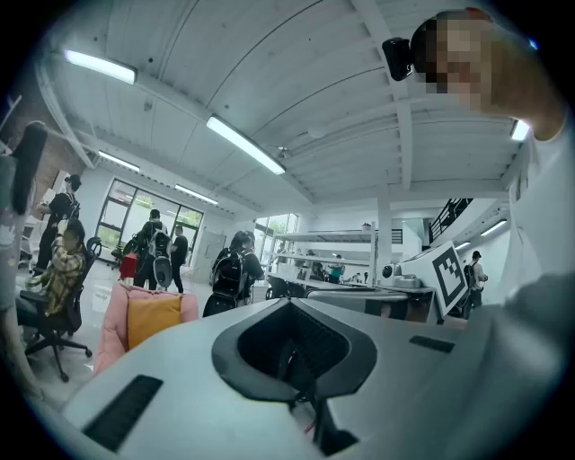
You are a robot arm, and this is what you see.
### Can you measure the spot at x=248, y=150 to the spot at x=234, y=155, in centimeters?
Approximately 85.6 cm.

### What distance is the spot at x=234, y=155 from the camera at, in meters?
I'd say 2.164 m.

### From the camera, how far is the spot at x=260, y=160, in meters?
Depth: 1.688 m.

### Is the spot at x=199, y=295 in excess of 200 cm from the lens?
Yep.

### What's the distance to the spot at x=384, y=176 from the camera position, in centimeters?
Estimated at 196.1 cm.

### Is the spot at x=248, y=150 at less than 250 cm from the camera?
Yep.

